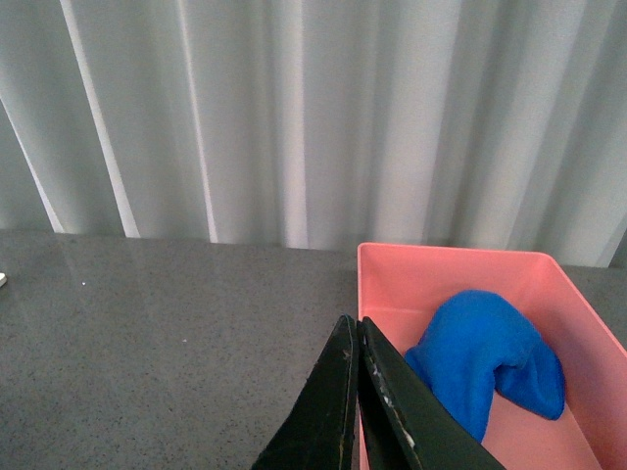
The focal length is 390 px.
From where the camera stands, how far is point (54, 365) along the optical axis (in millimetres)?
461

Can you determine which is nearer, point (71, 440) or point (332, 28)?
point (71, 440)

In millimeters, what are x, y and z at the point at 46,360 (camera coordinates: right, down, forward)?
(-323, 147, 467)

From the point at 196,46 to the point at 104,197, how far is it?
334 millimetres

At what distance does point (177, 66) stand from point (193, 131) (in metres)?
0.093

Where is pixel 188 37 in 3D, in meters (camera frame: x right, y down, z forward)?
(-0.167, -0.269, 0.515)

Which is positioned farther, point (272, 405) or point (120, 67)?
point (120, 67)

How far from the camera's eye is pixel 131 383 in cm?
43.8

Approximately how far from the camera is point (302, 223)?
0.662 metres

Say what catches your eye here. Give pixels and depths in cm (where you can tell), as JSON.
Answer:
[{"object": "blue towel", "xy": [485, 357], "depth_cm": 37.9}, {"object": "salmon-pink bin", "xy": [441, 258]}]

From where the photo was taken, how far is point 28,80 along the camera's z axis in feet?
1.890

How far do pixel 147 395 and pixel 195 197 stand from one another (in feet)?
1.149

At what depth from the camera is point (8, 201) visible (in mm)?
713

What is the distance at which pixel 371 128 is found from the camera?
1.930 ft

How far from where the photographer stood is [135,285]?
59.1 cm

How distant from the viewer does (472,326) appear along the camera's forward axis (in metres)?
0.414

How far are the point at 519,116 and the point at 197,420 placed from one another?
0.560 meters

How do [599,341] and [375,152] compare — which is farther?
[375,152]
